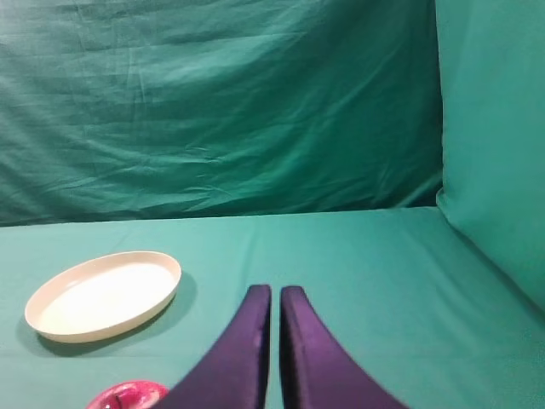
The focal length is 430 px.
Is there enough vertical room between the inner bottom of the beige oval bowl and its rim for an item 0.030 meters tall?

No.

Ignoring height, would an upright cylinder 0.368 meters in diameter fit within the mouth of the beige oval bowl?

No.

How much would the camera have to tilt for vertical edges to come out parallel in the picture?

~22 deg.

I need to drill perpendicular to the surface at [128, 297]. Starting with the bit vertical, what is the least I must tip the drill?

~2 deg.

